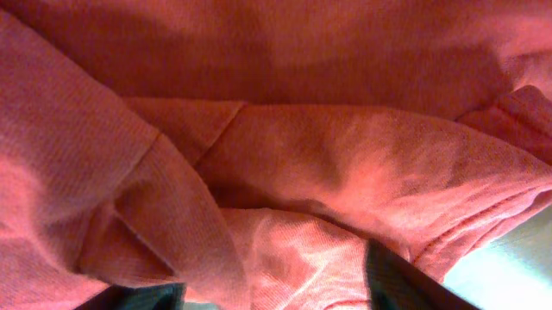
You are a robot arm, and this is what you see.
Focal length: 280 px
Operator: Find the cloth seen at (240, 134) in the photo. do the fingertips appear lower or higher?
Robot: lower
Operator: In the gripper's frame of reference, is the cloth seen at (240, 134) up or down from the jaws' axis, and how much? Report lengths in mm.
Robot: up by 40 mm
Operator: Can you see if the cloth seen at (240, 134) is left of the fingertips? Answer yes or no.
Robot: yes
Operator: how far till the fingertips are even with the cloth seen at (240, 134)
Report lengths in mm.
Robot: 9 mm
